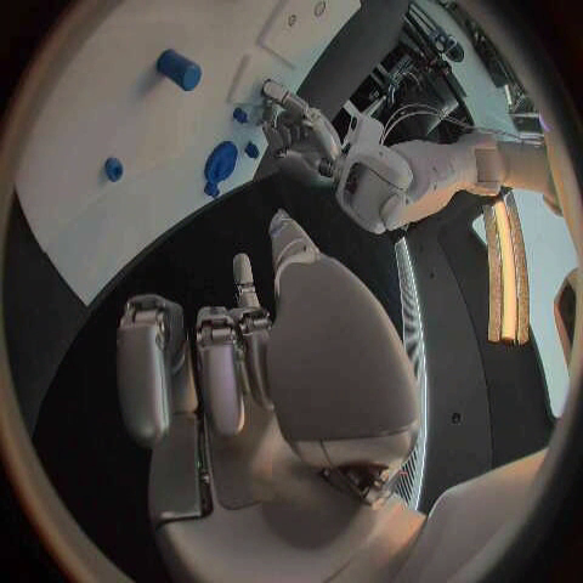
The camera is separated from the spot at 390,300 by 1.52 meters.
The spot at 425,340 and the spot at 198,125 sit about 1.89 meters from each other.
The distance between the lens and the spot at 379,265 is 1.59 meters.
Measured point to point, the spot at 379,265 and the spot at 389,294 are 0.27 meters apart.
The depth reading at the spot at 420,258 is 1.69 meters.
